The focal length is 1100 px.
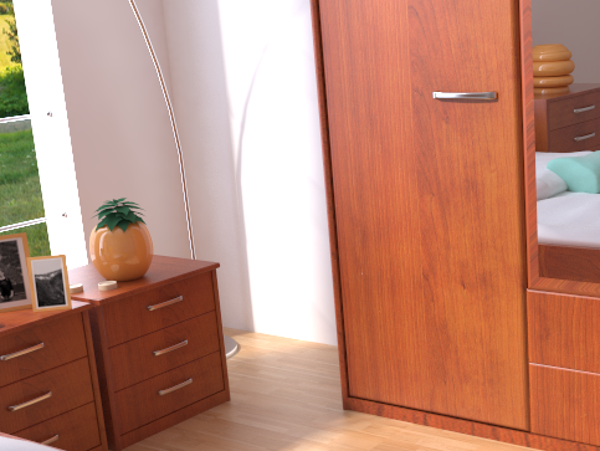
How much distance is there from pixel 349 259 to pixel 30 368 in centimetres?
88

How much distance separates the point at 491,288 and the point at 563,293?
20 centimetres

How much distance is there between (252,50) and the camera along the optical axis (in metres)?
3.75

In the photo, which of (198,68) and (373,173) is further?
(198,68)

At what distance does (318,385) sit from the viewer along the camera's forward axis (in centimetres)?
340

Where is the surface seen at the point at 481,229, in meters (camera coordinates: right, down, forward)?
(0.45, 0.01, 2.75)

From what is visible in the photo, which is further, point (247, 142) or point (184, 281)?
point (247, 142)

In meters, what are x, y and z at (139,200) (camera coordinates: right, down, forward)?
(-0.55, -0.08, 3.96)

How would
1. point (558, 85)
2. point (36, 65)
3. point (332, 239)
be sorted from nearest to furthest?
point (558, 85) < point (332, 239) < point (36, 65)

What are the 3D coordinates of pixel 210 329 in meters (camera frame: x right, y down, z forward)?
(-0.26, 0.31, 3.27)

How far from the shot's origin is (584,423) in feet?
8.74

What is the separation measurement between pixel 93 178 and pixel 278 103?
2.19ft

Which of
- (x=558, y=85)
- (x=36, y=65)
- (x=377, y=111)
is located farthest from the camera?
(x=36, y=65)

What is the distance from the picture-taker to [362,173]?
2.96 m

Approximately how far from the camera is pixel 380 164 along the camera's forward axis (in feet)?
9.56

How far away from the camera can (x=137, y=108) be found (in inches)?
155

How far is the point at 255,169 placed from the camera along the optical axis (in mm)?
3857

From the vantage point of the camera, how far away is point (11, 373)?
2770 millimetres

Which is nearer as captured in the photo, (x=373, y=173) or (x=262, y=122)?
(x=373, y=173)

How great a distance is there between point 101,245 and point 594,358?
4.46 feet

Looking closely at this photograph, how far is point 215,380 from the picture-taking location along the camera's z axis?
3.30 m

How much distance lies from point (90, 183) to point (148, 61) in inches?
19.2

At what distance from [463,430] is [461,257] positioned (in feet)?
1.58
